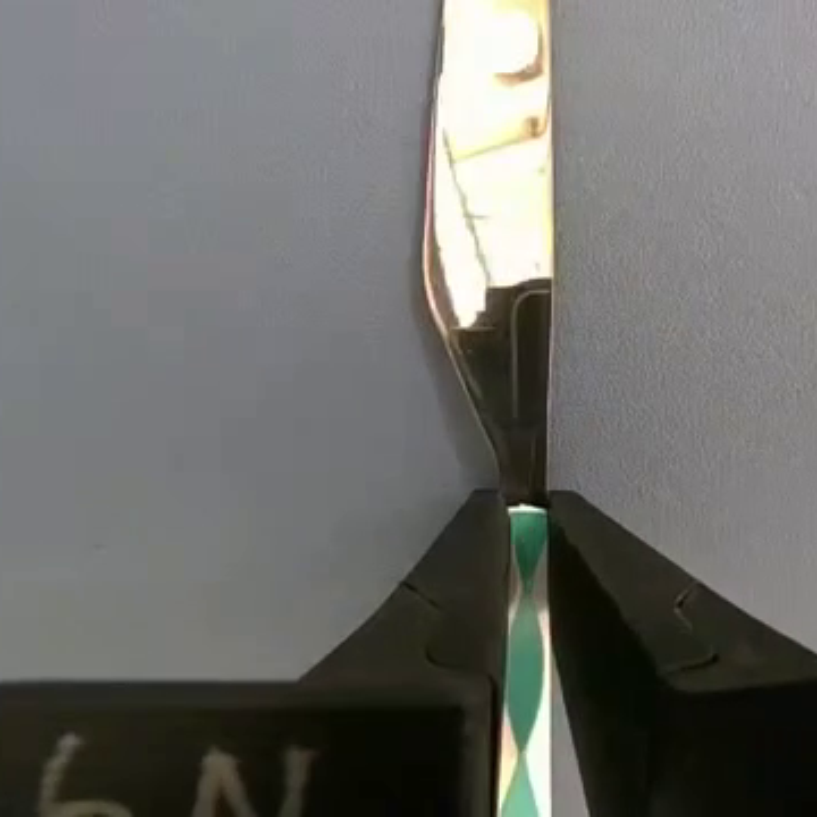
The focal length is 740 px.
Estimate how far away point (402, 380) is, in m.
0.101
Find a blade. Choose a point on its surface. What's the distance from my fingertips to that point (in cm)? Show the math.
Where the fingertips would meet: at (539, 531), depth: about 10.9 cm
Blade: at (486, 214), depth: about 9.8 cm
Ahead = object depth - fingertip depth = 9.8 - 10.9 = -1.1 cm
Right of the fingertips: about -0.8 cm
Down from the fingertips: about -4.4 cm
Distance = sqrt(ahead^2 + right^2 + down^2) = sqrt((-1.1)^2 + (-0.8)^2 + (-4.4)^2) = 4.6 cm
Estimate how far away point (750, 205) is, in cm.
10.0
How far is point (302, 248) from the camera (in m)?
0.100
